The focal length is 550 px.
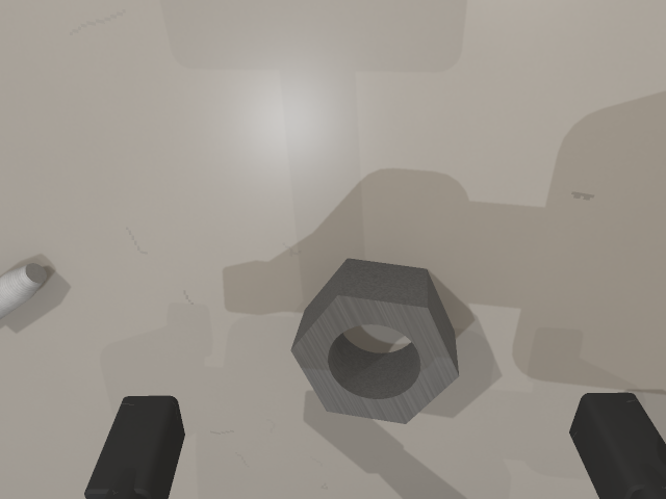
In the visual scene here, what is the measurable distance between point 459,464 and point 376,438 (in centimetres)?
2.4

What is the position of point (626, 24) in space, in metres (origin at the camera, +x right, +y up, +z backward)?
(0.053, 0.041, -0.098)

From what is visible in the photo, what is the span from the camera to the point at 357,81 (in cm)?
10.9

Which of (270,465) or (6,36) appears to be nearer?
(6,36)

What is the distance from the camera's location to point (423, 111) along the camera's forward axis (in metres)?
0.110

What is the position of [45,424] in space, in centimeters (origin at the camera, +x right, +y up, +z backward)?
(-8.9, -5.4, -16.9)

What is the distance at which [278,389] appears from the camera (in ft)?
0.488

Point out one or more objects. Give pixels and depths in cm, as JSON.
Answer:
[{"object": "nut", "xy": [369, 372], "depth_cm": 13.2}]

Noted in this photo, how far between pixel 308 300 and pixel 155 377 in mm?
53

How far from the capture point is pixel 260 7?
10.6cm

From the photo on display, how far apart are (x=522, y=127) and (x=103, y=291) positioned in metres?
0.109

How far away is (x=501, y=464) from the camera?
15.0 centimetres

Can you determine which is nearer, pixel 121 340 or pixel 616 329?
pixel 616 329

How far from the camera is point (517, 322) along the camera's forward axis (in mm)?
129

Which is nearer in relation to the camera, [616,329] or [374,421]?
[616,329]

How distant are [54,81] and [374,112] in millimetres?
70

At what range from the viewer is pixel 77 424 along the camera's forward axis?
0.166m

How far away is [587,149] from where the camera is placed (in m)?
0.109
